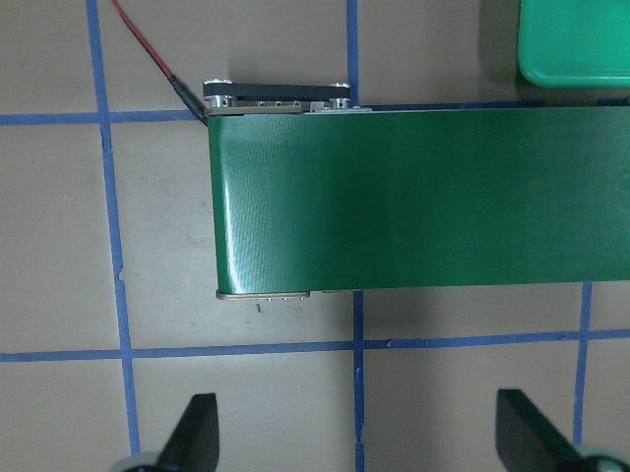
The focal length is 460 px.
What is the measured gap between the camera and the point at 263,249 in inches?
15.16

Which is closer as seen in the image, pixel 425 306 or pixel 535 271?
pixel 535 271

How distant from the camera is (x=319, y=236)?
38.5cm

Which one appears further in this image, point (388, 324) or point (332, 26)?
point (388, 324)

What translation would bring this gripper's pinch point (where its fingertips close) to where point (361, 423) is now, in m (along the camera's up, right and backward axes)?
(-0.147, 0.034, -0.335)

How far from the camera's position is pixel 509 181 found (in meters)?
0.385

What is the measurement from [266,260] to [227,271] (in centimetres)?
3.4

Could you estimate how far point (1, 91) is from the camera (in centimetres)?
42.7

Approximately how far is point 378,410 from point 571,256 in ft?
0.824

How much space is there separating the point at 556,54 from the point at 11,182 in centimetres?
54.0

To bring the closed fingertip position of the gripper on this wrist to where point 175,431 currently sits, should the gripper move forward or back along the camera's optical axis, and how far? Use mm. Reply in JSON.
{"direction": "back", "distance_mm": 38}

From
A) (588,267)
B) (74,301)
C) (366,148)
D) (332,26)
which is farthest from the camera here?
(74,301)

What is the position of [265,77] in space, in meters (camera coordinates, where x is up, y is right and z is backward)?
(0.150, -0.051, -0.433)

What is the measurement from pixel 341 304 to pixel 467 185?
0.176 m

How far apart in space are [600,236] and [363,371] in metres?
0.261

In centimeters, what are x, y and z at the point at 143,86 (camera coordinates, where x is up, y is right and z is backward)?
(14.1, -16.7, -43.0)

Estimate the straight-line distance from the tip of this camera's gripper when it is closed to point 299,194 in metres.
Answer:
0.240

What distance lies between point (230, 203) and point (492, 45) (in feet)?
0.952

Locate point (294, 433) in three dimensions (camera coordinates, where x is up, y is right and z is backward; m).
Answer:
(-0.216, -0.027, -0.495)

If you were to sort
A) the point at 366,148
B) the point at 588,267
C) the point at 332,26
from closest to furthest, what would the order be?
the point at 366,148 < the point at 588,267 < the point at 332,26

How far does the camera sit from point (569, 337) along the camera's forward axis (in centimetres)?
48.5

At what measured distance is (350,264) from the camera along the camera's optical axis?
389mm

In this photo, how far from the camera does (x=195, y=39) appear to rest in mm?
425

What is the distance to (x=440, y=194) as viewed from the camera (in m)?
0.385

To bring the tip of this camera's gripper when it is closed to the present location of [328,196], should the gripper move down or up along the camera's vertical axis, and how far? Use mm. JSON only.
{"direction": "up", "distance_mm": 91}

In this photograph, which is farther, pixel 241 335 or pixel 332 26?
pixel 241 335

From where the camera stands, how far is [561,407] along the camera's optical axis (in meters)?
0.499
